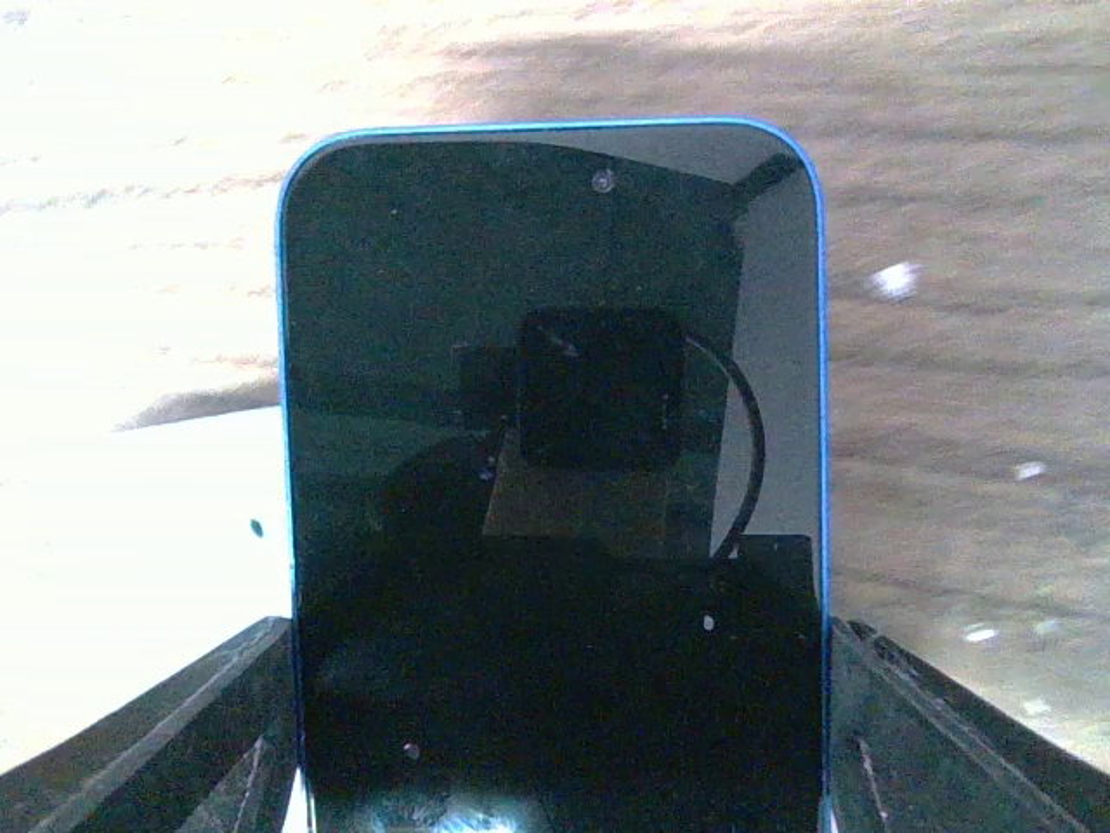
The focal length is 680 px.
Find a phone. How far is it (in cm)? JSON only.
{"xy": [552, 354], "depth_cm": 8.7}
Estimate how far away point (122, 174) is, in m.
0.15
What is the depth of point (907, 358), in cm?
10.5
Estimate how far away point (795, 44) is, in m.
0.10
